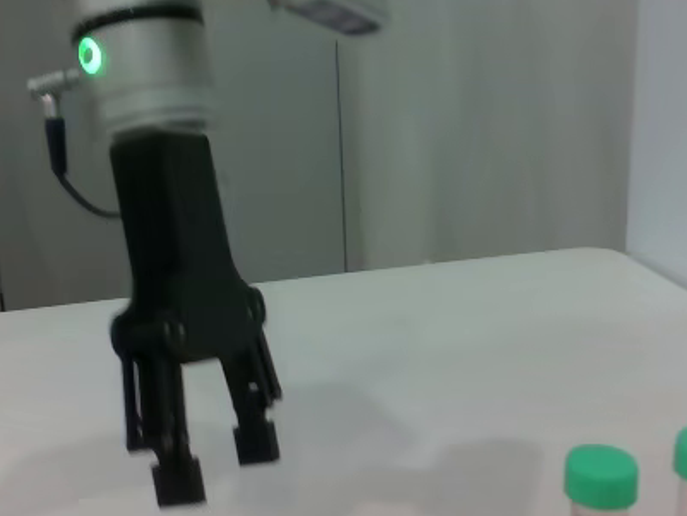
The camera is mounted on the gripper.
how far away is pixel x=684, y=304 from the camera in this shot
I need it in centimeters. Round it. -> It's roughly 69 cm from the lens.
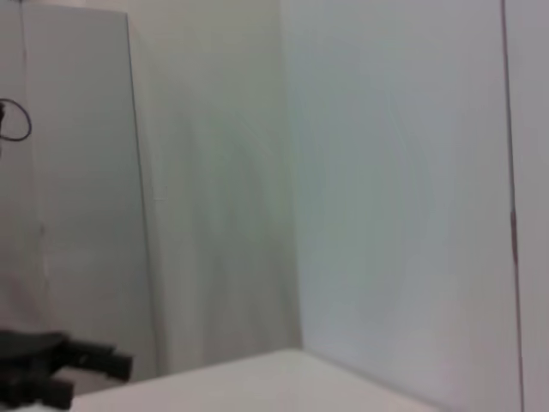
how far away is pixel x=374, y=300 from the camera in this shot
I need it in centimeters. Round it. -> It's roughly 61 cm from the lens.
